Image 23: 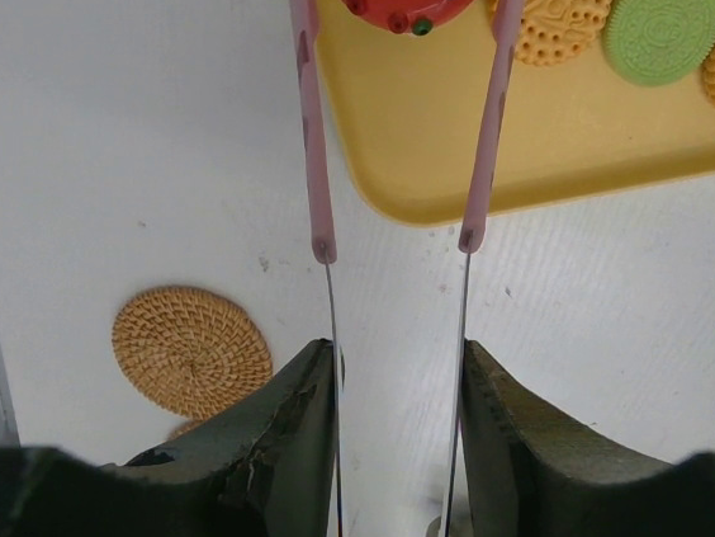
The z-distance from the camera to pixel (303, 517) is 9.5 cm.
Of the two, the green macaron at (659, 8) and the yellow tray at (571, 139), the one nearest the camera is the green macaron.
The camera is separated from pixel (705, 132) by 23.4 cm.
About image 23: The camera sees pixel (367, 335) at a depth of 32.1 cm.
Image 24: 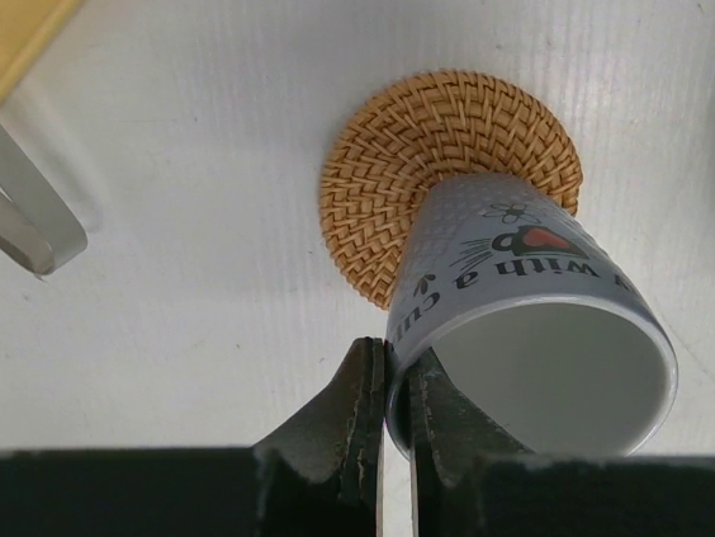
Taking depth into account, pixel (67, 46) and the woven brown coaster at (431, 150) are 13.3 cm apart.
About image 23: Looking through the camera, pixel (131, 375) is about 35.5 cm away.
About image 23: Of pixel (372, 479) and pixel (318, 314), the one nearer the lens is pixel (318, 314).
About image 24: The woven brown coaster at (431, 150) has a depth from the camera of 19.8 cm.
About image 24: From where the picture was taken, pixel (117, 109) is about 21.0 cm away.
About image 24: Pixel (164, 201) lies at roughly 22.4 cm from the camera.
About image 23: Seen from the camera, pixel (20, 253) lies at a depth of 32.6 cm.
